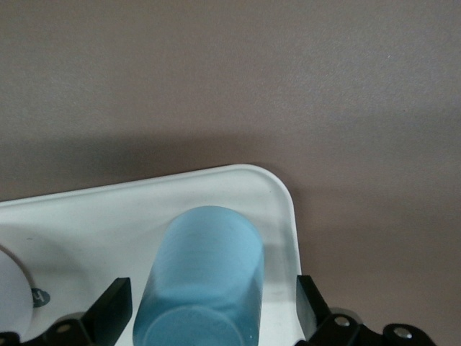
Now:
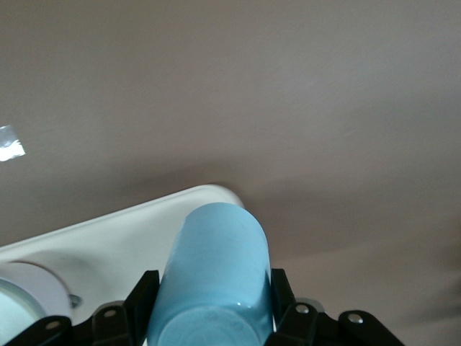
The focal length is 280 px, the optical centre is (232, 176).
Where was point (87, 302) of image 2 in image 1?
[56, 301]
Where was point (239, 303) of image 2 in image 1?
moved
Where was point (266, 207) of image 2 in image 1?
[321, 209]
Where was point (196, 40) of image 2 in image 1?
out of view
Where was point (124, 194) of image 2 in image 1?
[128, 161]
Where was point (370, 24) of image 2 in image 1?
out of view
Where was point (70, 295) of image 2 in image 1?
[33, 289]
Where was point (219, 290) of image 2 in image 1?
moved
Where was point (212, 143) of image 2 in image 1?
[262, 108]
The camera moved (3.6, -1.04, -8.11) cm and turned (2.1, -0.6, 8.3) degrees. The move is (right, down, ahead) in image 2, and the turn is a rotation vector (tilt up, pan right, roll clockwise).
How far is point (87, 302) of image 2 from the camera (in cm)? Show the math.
Same point in image 1: (56, 301)
Lens distortion: small
With the camera's turn undone = (56, 301) rotated by (-2.1, 0.6, -8.3) degrees = (78, 337)
Disparity in y = 337 - 302 = 35 px
Pixels from centre = 337 - 176 = 161 px
Depth = (focal length * move down - pixels from centre * move ahead) / disparity = (280 * (-1.04) - 161 * (-8.11)) / 35 = (-291.2 - (-1305.71)) / 35 = 1014.51 / 35 = 29.0 cm
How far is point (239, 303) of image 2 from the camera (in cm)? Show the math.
Same point in image 1: it moved, so can't triangulate
Depth ≈ 12.1 cm
